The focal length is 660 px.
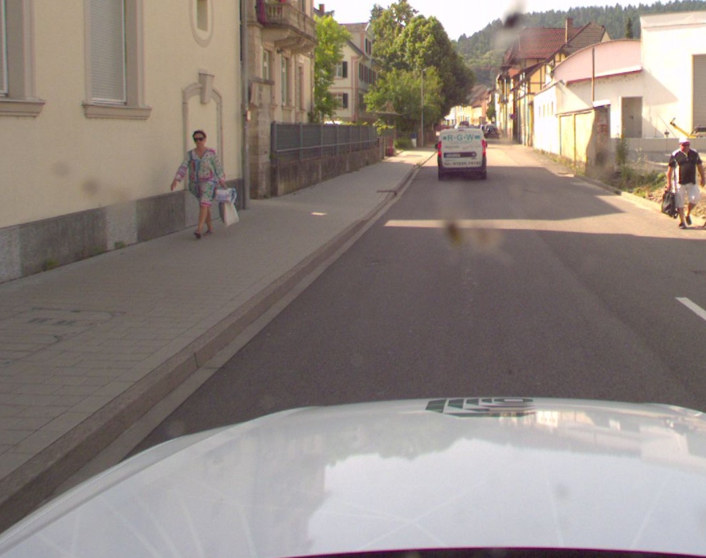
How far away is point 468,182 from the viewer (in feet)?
72.5

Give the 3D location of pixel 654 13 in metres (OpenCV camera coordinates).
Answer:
(14.36, -12.28, 27.73)

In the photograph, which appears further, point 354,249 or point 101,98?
point 354,249

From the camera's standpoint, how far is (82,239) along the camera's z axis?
29.0 feet

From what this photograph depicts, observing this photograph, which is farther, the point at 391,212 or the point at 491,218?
the point at 391,212

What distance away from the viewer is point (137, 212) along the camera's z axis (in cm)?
1007

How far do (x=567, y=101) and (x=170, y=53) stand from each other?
25.7 meters

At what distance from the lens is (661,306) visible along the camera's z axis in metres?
6.01

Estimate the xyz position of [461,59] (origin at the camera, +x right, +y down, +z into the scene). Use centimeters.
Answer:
(1207, -2388, 6938)

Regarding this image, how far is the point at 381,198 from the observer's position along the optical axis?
58.1 ft

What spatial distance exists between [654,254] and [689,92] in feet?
77.9

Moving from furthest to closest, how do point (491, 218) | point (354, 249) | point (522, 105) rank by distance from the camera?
point (522, 105)
point (491, 218)
point (354, 249)

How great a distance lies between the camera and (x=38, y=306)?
21.6 ft

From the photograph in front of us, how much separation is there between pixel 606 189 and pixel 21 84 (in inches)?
642

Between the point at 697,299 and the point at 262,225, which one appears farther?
the point at 262,225

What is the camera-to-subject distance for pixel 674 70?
2790cm

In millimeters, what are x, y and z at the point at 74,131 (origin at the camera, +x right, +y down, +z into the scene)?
(-3278, -1804, 8455)

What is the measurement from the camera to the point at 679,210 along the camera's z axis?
442 inches

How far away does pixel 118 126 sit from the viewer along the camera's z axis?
30.7 feet

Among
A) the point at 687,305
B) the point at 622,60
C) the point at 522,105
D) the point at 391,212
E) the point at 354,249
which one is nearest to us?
the point at 687,305

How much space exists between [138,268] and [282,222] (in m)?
4.67

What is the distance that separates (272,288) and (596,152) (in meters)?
18.0

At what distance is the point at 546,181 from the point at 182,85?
14.3m
